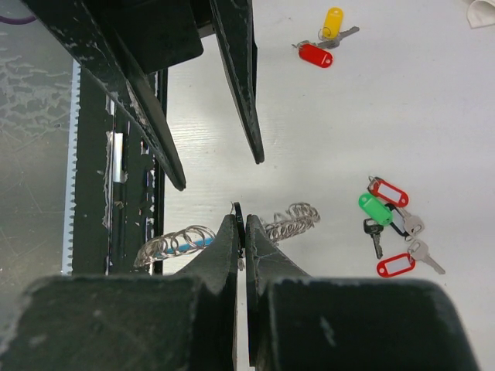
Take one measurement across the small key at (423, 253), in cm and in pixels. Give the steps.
Physical size ≈ 5.2 cm
Edges: (411, 244), (444, 269)
Size in pixels = √((444 - 411)² + (269 - 244)²) = 41 px
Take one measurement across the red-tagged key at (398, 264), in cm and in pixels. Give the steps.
Physical size ≈ 4.7 cm
Edges: (377, 272), (413, 259)
Size in pixels = √((413 - 377)² + (272 - 259)²) = 38 px
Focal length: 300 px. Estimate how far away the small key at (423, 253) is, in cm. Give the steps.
Depth = focal length · physical size / size in pixels = 300 · 5.2 / 41 = 38.0 cm
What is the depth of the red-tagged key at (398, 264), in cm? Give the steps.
Depth = focal length · physical size / size in pixels = 300 · 4.7 / 38 = 37.1 cm
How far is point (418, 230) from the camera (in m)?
0.38
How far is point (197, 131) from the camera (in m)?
0.42
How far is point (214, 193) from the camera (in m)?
0.41
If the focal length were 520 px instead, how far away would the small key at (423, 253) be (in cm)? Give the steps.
Depth = focal length · physical size / size in pixels = 520 · 5.2 / 41 = 66.0 cm
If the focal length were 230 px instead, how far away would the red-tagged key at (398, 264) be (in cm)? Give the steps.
Depth = focal length · physical size / size in pixels = 230 · 4.7 / 38 = 28.4 cm
